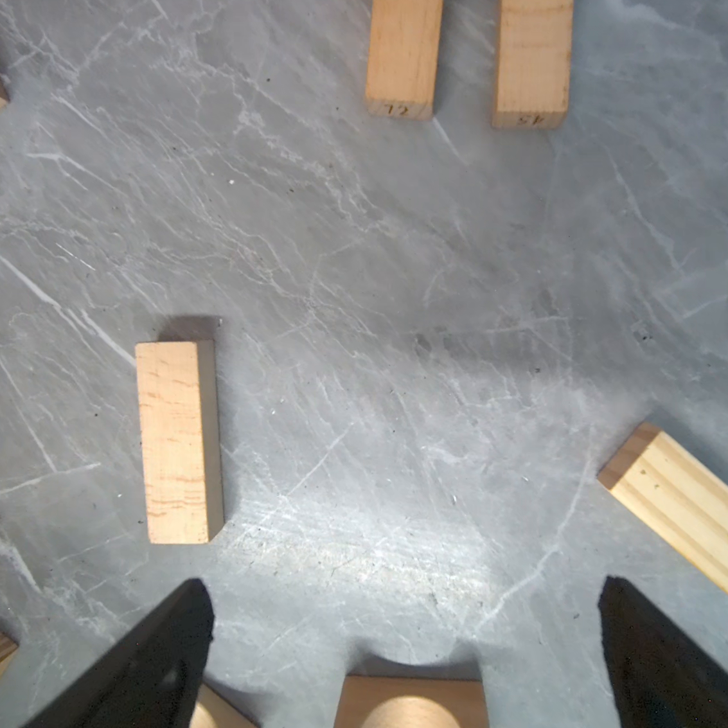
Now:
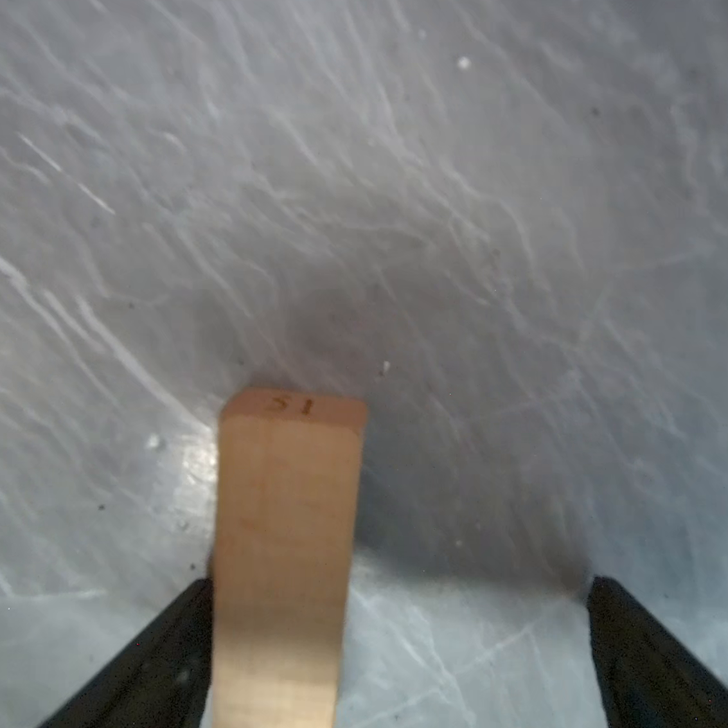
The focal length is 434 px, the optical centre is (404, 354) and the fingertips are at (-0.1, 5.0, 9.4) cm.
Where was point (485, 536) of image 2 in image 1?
[286, 406]
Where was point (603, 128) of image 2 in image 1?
[296, 196]
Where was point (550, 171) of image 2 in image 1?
[278, 219]
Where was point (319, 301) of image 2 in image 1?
[185, 294]
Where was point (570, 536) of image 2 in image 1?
[331, 400]
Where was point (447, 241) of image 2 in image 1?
[238, 257]
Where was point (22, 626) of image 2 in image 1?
[60, 489]
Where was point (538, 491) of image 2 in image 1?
[308, 377]
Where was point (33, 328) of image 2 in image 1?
[63, 327]
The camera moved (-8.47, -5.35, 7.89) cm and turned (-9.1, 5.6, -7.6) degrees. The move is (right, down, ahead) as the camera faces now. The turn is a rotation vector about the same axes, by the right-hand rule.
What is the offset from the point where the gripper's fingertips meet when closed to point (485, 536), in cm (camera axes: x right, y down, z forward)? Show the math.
Match in image 1: (286, 406)
Lens distortion: small
With the camera's turn undone = (286, 406) rotated by (9.1, -5.6, 7.6) degrees = (238, 318)
Parallax in x = 238 - 485 = -247 px
Pixels from centre = 238 - 404 = -166 px
Depth = (focal length * move right - pixels from centre * move ahead) / parallax = (434 * (-8.47) - (-166) * 7.89) / (-247) = (-3675.98 - (-1309.74)) / (-247) = -2366.24 / (-247) = 9.6 cm
Right of the camera ≈ 1.8 cm
Down from the camera ≈ 3.8 cm
From the fingertips = (right, down, depth) - fingertips = (1.8, 3.8, 9.6) - (-0.1, 5.0, 9.4) = (1.9, -1.2, 0.2) cm
Would closing now pinch that exact spot? maybe
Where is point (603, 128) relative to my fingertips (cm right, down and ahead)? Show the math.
Match in image 1: (296, 196)
Lens distortion: small
With the camera's turn undone = (296, 196) rotated by (9.1, -5.6, 7.6) degrees = (269, 89)
Parallax in x = 269 - 603 = -334 px
Pixels from centre = 269 - 404 = -135 px
Depth = (focal length * move right - pixels from centre * move ahead) / parallax = (434 * (-8.47) - (-135) * 7.89) / (-334) = (-3675.98 - (-1065.15)) / (-334) = -2610.83 / (-334) = 7.8 cm
Right of the camera ≈ 3.6 cm
Down from the camera ≈ -3.8 cm
From the fingertips = (right, down, depth) - fingertips = (3.6, -3.8, 7.8) - (-0.1, 5.0, 9.4) = (3.7, -8.8, -1.6) cm
Would closing now pinch that exact spot? no
